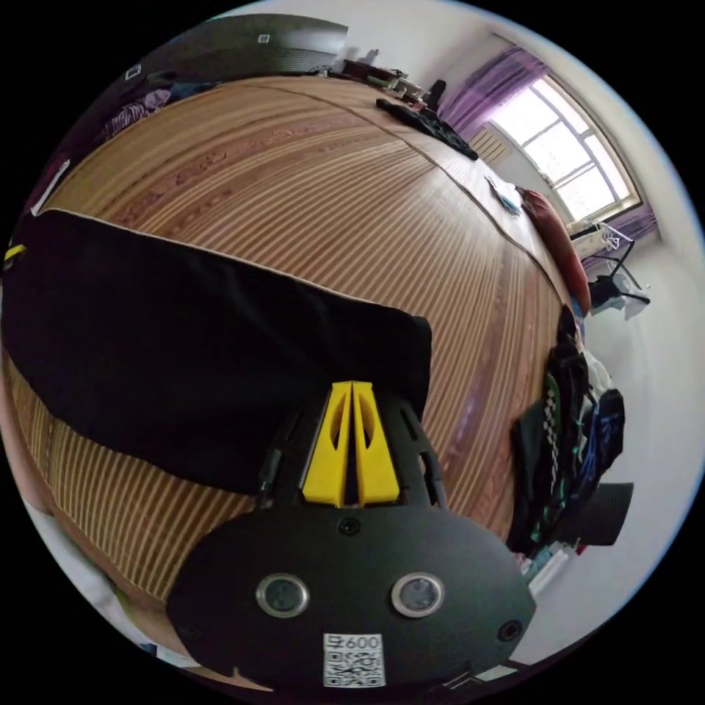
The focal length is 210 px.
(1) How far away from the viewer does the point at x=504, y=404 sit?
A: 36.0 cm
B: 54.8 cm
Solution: A: 36.0 cm
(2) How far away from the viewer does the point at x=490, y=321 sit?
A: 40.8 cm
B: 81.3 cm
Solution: A: 40.8 cm
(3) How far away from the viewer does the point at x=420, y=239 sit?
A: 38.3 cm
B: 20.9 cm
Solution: A: 38.3 cm
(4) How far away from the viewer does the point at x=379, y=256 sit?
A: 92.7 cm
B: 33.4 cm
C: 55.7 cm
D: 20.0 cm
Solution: B: 33.4 cm
